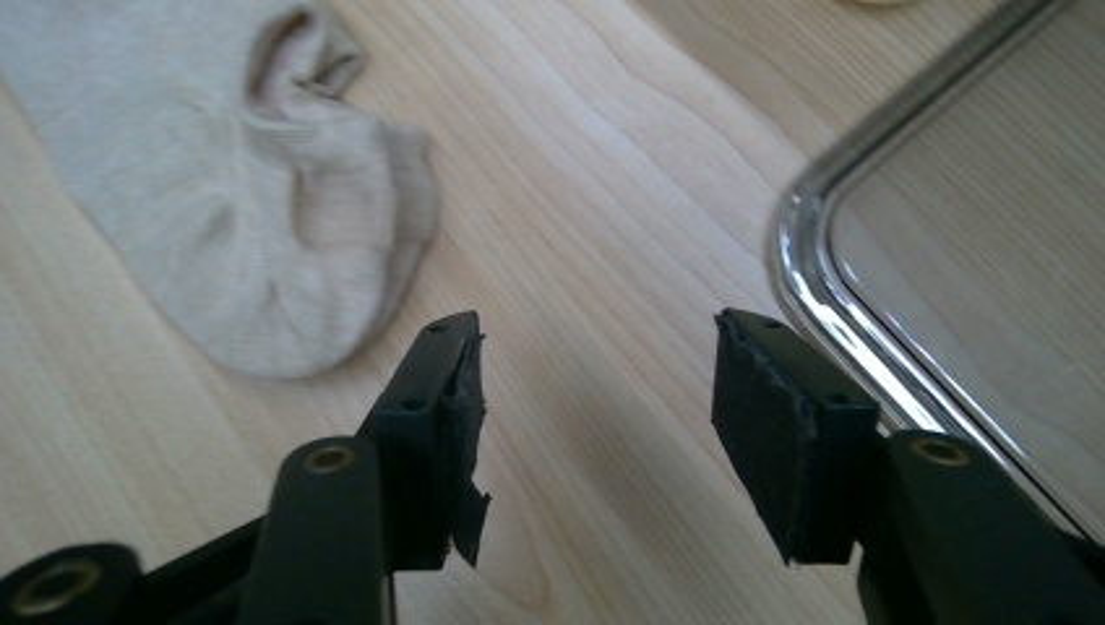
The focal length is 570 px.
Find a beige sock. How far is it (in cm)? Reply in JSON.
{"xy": [254, 191], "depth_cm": 15.8}
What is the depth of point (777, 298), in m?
0.148
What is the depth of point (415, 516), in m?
0.072
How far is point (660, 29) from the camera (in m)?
0.163
